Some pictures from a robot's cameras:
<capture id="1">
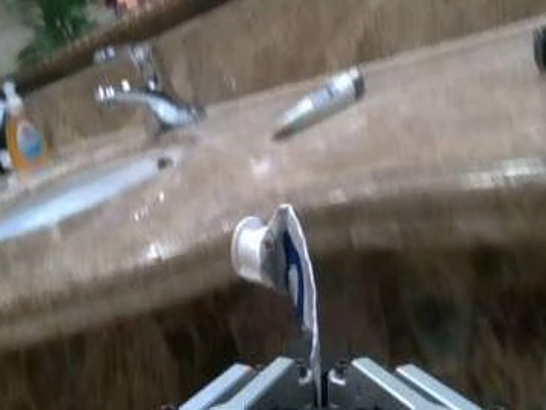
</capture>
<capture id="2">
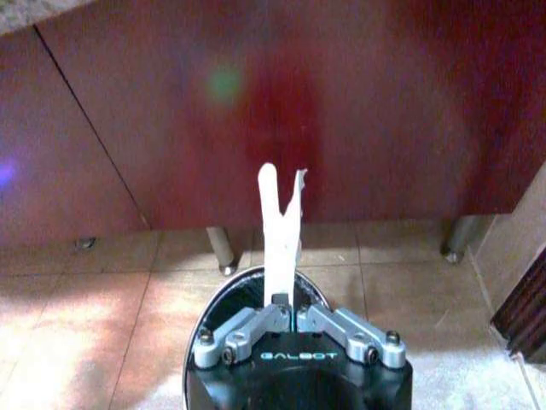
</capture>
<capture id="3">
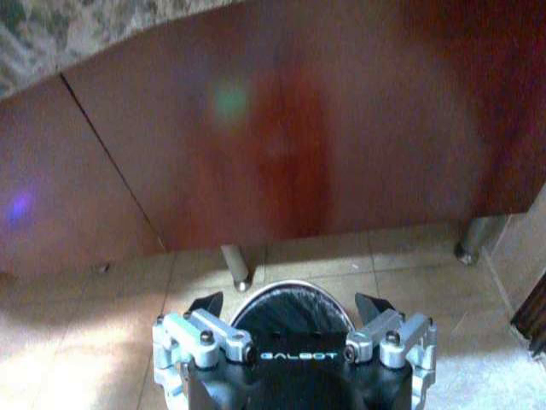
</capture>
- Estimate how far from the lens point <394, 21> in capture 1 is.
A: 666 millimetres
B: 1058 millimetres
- A
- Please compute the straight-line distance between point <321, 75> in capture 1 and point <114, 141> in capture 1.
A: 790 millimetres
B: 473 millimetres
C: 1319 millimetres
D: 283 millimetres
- B
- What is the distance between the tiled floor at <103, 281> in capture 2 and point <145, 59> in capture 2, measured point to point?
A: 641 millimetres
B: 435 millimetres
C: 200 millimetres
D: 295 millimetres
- A
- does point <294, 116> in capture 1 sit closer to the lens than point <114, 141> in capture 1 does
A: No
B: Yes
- B
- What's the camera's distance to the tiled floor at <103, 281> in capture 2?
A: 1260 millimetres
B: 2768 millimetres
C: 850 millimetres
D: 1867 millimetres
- C
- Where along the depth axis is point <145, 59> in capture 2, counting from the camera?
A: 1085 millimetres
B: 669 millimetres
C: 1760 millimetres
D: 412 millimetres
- D
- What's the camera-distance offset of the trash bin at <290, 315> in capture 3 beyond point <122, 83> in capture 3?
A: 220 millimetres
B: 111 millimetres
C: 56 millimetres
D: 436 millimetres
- B
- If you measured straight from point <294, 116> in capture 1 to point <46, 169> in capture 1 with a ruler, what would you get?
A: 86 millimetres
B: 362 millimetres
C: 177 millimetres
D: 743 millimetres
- D
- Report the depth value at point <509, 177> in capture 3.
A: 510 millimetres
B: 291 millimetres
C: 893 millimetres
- A
